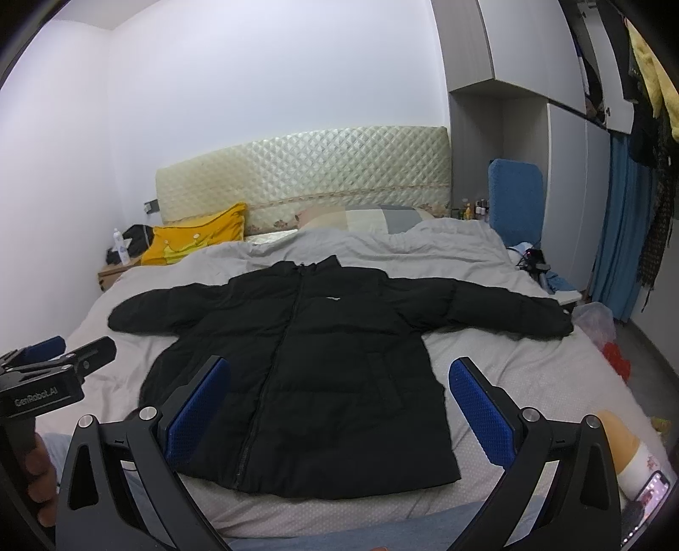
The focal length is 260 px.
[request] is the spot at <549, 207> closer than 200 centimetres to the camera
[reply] Yes.
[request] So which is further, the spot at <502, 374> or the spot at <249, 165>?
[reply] The spot at <249, 165>.
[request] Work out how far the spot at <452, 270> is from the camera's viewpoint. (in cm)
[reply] 75 centimetres.
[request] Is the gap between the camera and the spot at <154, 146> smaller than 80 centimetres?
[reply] No.
